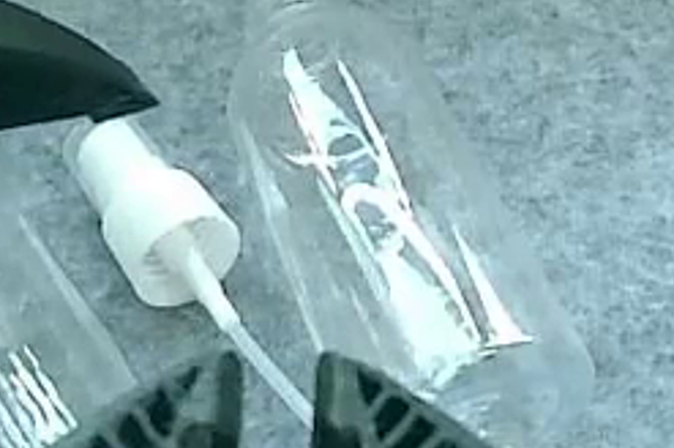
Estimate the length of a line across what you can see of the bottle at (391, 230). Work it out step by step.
Actual size ≈ 4.8 cm
Opposite edges: (289, 284), (490, 179)
Apparent size = √((490 - 289)² + (284 - 179)²) = 227 px
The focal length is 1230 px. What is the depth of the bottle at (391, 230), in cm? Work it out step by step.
Distance from the camera = focal length × actual size / apparent size = 1230 × 4.8 / 227 = 26.0 cm
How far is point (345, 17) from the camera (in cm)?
29.2
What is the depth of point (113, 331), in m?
0.239
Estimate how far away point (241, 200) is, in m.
0.258
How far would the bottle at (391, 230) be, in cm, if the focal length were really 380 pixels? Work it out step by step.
Distance from the camera = focal length × actual size / apparent size = 380 × 4.8 / 227 = 8.0 cm
